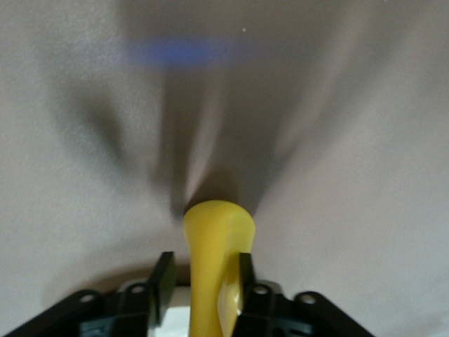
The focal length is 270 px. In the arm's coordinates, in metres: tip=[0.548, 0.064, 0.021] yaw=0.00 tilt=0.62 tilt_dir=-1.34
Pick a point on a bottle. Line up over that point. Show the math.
Bottle: at (214, 274)
Going straight down, the gripper lands at: (203, 230)
Gap right in the picture ≈ 0.003 m
Gap up in the picture ≈ 0.017 m (measured in the arm's xy plane; from this camera angle, the point appears below the landing spot)
Picture right, in the arm's axes = (cos(yaw), sin(yaw)) = (cos(0.00), sin(0.00)) = (1.000, 0.000)
Picture up, in the arm's axes = (-sin(yaw), cos(yaw)) = (0.000, 1.000)
Move = gap right × picture right + gap up × picture up = 0.003 × (1.000, 0.000) + 0.017 × (0.000, 1.000) = (0.003, 0.017) m
New position = tip + move = (0.548, 0.064) + (0.003, 0.017) = (0.551, 0.081) m
Distance to move = √(0.003² + 0.017²) = 0.017 m
Already lined up (within 0.02 m)? 0.017 < 0.02, so yes
